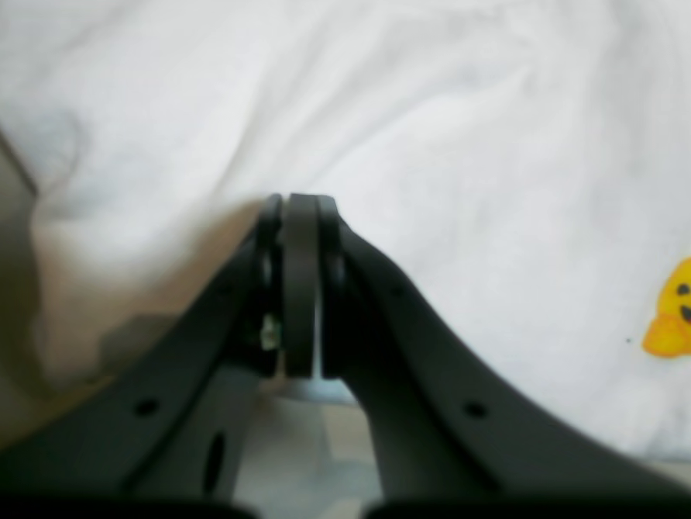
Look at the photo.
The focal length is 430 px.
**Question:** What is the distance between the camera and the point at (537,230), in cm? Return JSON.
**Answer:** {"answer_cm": 14.9}

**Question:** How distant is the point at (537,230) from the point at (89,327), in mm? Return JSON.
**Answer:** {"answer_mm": 143}

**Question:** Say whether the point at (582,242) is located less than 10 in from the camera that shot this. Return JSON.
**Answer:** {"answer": true}

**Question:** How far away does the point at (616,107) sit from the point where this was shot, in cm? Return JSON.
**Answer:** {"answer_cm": 15.1}

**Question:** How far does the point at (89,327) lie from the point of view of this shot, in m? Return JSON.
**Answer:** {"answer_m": 0.112}

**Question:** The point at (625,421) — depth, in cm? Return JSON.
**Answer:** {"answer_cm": 15.2}

